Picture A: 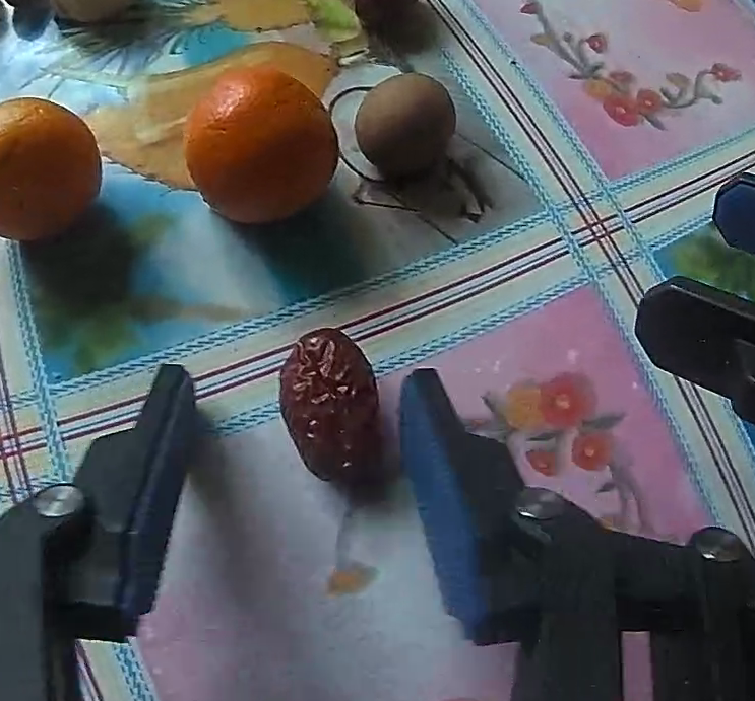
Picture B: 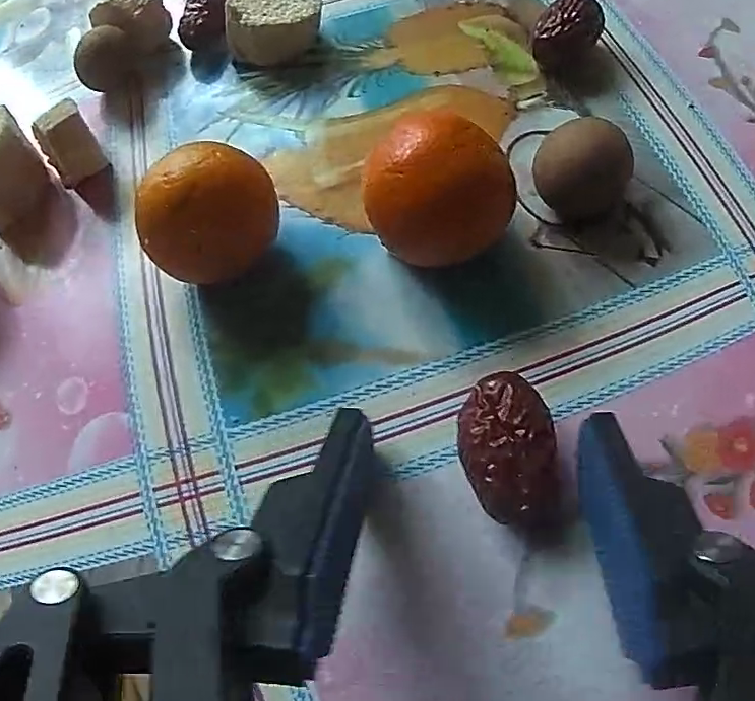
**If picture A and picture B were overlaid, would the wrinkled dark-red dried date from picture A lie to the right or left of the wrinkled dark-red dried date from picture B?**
Left.

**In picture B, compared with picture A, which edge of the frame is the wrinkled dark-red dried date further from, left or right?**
Left.

